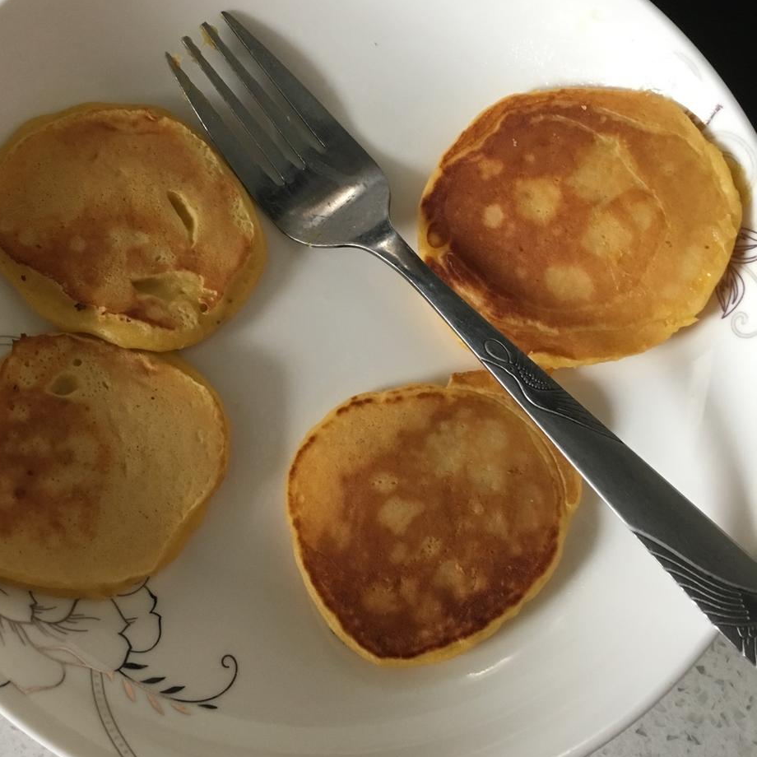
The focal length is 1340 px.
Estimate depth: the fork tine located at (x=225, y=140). 31.6cm.
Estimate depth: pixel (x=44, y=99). 31.1cm.
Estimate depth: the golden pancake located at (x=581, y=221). 31.0cm.
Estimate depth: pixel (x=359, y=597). 29.5cm.
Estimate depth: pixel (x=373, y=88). 32.2cm.
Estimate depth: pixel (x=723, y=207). 30.2cm.
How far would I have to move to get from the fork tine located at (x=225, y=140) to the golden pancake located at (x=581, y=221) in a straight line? 8.5cm.
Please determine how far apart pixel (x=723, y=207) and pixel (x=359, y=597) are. 11.9cm.
